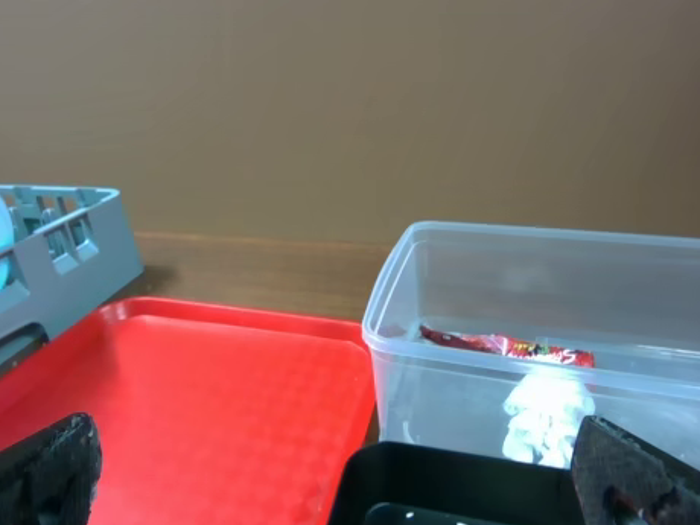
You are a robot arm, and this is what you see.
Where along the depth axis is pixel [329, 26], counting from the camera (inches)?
~21.3in
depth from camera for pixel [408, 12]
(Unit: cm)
~51.8cm
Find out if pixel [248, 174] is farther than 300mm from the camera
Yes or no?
yes
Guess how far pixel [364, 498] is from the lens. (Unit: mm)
~285mm
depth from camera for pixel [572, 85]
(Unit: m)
~0.515m
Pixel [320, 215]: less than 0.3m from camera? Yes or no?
no
